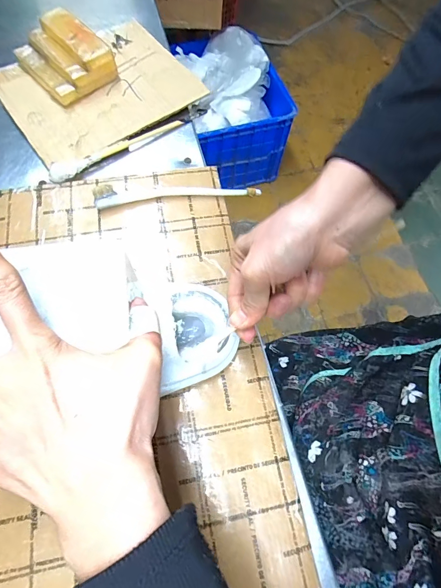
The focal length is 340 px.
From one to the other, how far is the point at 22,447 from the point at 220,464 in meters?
0.159

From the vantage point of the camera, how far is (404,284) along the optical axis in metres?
1.233

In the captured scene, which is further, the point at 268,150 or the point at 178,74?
the point at 268,150

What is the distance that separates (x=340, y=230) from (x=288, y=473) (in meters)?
0.194

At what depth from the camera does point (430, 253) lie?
51.76 inches

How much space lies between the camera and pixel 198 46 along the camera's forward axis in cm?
112.0

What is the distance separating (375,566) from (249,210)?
1.135m

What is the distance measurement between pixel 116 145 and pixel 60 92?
90 mm

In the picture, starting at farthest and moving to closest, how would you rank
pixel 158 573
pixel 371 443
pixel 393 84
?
1. pixel 371 443
2. pixel 393 84
3. pixel 158 573

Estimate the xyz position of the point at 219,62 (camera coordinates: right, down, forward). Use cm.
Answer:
(-0.3, -73.9, 106.8)

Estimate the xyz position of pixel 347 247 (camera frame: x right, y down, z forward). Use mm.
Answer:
(84, -31, 222)

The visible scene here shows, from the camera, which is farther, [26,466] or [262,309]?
[262,309]

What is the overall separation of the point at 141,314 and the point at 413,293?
49.19 inches

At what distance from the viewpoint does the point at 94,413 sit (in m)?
0.163

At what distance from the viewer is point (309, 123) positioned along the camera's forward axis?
58.72 inches

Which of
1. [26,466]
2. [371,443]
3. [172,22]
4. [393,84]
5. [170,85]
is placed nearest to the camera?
[26,466]

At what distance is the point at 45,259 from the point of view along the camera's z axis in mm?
217

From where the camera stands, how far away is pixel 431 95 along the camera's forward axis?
199 mm

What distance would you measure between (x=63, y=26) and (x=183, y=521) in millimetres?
504

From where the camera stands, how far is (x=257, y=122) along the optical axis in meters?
1.053

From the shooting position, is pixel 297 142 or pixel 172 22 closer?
pixel 172 22

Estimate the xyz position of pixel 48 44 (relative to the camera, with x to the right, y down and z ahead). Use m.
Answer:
(-0.202, -0.293, 0.394)

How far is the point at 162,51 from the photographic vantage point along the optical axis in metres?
0.431
